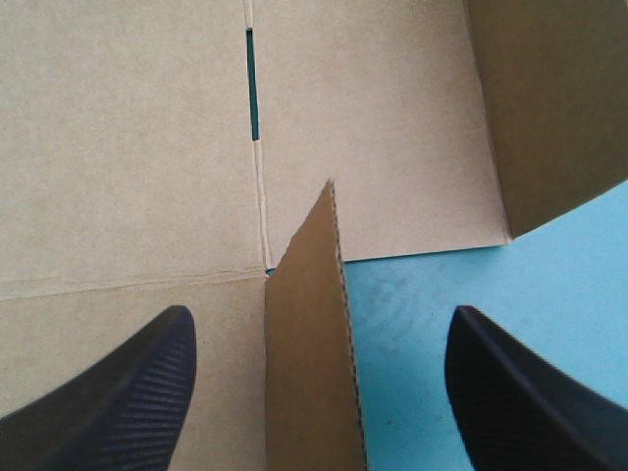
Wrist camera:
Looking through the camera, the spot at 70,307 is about twenty-one centimetres away.
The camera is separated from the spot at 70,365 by twenty-one centimetres.
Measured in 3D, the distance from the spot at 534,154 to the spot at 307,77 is eleven centimetres.
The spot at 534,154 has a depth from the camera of eighteen centimetres.
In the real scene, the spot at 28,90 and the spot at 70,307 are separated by eleven centimetres, point to point.
